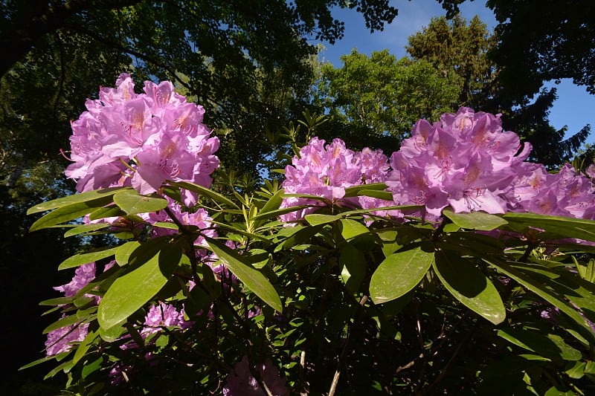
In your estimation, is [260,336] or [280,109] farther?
[280,109]

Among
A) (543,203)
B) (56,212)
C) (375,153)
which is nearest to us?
(56,212)

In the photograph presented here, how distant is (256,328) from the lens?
1.54m

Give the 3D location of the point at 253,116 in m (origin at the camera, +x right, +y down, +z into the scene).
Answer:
(-1.08, -1.99, 7.45)

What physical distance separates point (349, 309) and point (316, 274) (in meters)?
0.23

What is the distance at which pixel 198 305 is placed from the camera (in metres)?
0.98

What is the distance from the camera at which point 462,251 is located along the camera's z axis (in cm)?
72

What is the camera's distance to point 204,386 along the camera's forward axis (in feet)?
4.75

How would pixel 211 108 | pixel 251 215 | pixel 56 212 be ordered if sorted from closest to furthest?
1. pixel 56 212
2. pixel 251 215
3. pixel 211 108

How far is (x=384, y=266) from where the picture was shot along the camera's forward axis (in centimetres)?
68

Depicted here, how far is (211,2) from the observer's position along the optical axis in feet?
23.4

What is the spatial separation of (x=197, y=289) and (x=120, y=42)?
26.6 ft

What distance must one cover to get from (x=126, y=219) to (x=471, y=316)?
1346 mm

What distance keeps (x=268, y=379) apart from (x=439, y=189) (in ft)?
3.27

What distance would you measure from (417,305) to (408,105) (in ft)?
57.0

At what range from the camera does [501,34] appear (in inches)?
345

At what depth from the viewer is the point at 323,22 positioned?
24.1ft

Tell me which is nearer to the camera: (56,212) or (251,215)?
(56,212)

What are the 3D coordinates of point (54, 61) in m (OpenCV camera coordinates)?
(-5.65, -3.18, 7.12)

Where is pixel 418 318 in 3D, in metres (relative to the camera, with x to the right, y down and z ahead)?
(0.47, 0.47, 1.20)

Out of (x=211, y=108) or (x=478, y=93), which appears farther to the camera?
(x=478, y=93)

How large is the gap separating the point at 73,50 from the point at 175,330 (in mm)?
8186

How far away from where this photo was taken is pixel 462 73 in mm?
18219
